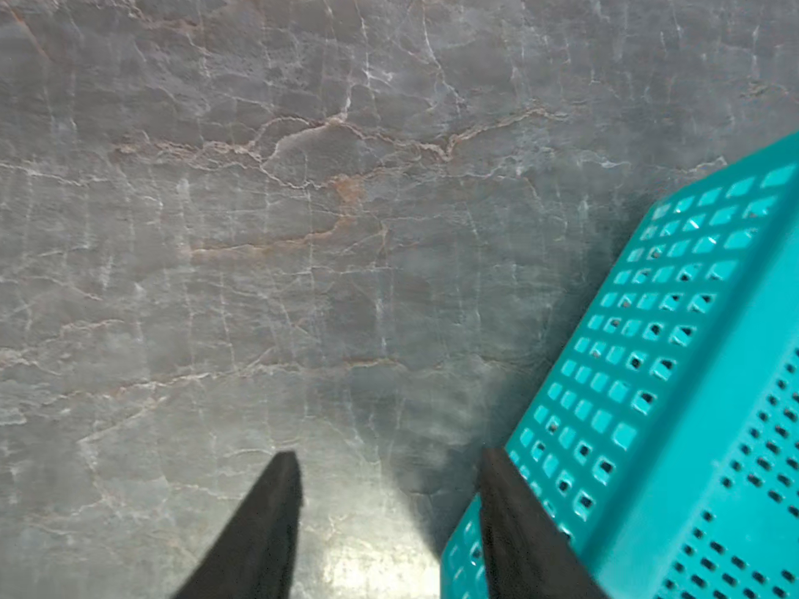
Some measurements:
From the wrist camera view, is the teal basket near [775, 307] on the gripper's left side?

no

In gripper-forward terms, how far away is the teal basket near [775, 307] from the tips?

about 2.2 centimetres

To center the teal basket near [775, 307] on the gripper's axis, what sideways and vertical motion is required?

right 9.9 centimetres and up 2.9 centimetres

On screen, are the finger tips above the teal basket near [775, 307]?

no

